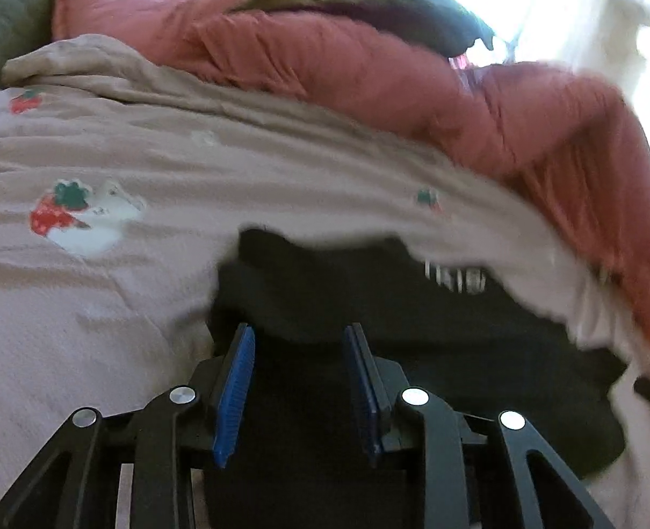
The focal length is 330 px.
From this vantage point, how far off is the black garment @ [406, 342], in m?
approx. 0.201 m
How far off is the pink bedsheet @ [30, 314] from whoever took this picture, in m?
approx. 0.133 m
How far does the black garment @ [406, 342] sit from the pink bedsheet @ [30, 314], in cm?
approx. 23.1 cm
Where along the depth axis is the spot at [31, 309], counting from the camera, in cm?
approx. 13.5 cm
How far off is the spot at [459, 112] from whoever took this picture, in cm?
approx. 49.3 cm
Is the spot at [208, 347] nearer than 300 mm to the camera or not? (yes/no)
yes
